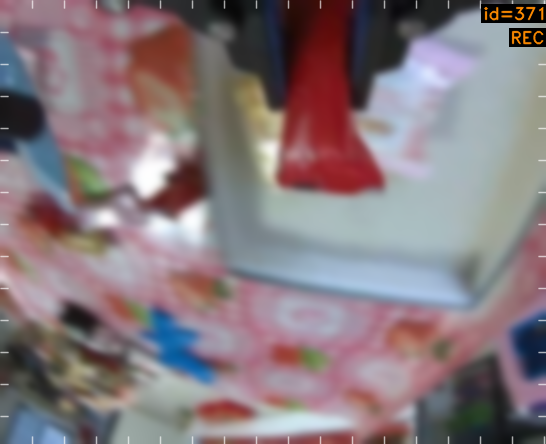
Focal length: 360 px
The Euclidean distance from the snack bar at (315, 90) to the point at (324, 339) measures 36.3 cm.
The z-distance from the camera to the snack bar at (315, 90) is 10.5 cm.
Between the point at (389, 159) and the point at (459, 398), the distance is 166.1 cm.
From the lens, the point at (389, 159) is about 19.5 cm away.
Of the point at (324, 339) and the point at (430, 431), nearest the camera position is the point at (324, 339).
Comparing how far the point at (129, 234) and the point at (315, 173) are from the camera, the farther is the point at (129, 234).
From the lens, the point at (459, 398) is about 137.5 cm away.
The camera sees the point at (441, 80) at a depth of 15.6 cm.
